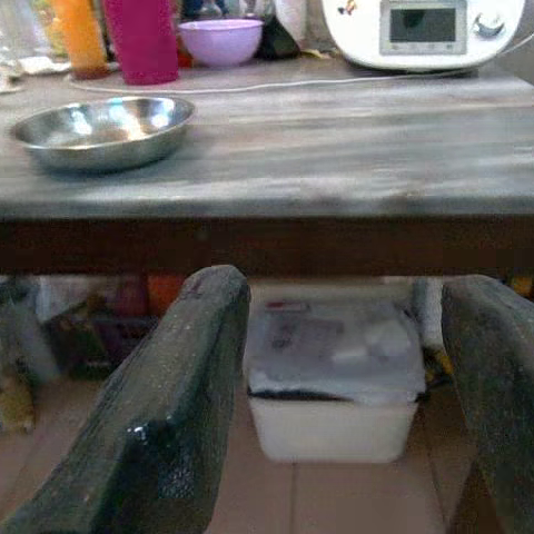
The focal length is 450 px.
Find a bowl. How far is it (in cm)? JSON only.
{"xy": [102, 129], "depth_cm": 43.0}
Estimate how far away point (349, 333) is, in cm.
84.3
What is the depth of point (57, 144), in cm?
40.5
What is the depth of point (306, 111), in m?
0.503
